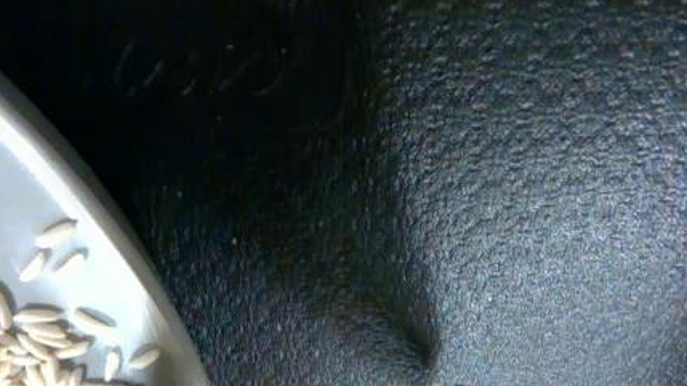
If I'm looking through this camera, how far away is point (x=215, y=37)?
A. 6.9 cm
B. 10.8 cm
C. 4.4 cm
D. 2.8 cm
A
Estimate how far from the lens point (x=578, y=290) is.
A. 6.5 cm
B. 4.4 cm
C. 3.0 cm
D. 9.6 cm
D
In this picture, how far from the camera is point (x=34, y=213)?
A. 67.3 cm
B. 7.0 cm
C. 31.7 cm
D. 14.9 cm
B
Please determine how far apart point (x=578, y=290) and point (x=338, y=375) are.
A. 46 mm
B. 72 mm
A
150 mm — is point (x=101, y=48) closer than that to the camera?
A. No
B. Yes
B
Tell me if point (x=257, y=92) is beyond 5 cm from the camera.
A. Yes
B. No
A
